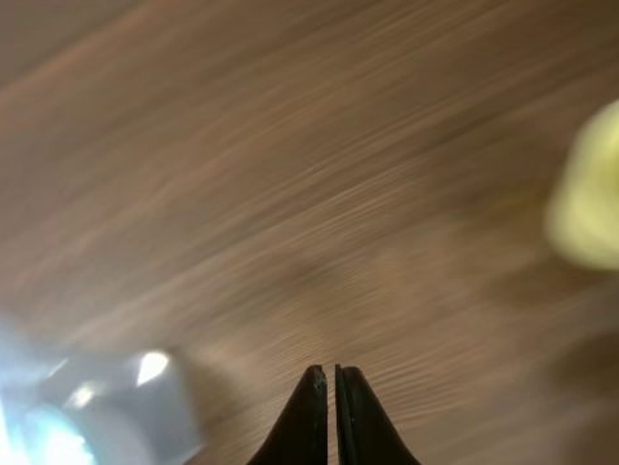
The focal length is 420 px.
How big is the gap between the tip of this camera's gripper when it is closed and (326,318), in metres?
0.17

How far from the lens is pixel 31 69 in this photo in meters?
0.37

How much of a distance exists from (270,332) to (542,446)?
0.546 feet

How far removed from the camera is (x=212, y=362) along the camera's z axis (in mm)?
272

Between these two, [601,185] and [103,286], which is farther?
[103,286]

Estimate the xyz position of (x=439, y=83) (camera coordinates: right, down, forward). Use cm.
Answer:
(8.8, -10.1, 27.6)

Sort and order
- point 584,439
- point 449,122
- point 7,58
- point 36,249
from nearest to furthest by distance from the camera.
point 584,439
point 449,122
point 36,249
point 7,58

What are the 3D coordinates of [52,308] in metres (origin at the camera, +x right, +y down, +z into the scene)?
(-0.183, 0.054, 0.312)

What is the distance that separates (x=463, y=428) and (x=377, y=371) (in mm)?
56

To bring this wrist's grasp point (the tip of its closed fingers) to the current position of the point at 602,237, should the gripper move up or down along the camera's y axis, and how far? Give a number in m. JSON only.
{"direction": "up", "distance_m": 0.032}

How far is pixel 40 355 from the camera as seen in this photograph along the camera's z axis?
30.5cm

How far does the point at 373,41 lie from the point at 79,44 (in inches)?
9.85

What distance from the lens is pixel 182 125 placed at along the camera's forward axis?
1.050 ft

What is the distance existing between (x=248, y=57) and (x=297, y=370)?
22.8 centimetres

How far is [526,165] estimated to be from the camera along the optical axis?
249mm

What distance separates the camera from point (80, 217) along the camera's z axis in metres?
0.32

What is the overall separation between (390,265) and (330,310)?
0.05m

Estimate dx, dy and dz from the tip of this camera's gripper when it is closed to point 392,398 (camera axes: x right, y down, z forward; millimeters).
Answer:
(42, 62, 145)

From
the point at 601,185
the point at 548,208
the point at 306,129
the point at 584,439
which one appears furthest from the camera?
the point at 306,129

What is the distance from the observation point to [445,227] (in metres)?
0.25

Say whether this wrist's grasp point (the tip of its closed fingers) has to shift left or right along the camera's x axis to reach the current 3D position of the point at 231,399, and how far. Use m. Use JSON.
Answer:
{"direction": "left", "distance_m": 0.055}

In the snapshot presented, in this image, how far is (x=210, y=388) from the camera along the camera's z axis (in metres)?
0.27

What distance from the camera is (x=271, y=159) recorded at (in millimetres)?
295

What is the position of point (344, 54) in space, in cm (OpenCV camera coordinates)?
(2.6, -12.8, 29.9)

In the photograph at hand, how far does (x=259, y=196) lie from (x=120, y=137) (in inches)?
5.05

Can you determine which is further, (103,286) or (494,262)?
(103,286)
